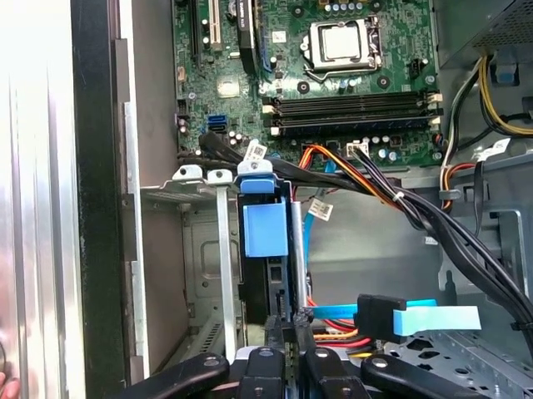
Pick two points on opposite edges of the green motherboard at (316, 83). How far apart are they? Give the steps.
True size ≈ 24.6 cm
Endpoints: (176, 83), (436, 83)
Size in pixels = 436 - 176 = 260 px
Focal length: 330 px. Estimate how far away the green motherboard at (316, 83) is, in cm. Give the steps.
Depth = focal length * true size / size in pixels = 330 * 24.6 / 260 = 31.2 cm
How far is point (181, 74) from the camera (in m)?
0.314
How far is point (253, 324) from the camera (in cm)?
17.3
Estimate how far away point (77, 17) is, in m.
0.154
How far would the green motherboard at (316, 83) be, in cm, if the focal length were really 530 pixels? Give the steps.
Depth = focal length * true size / size in pixels = 530 * 24.6 / 260 = 50.1 cm
